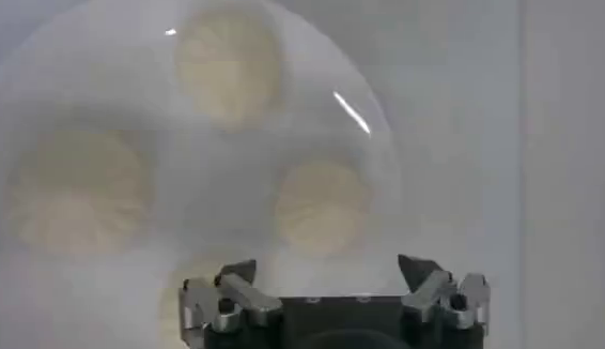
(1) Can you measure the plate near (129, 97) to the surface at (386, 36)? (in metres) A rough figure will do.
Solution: 0.24 m
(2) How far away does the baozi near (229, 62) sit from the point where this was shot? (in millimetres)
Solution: 278 mm
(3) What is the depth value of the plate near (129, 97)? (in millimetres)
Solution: 255 mm
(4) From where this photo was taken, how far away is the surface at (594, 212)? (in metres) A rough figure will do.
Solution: 0.44 m
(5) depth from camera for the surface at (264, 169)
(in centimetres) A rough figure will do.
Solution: 29 cm
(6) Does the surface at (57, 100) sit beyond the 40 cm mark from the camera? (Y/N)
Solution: N
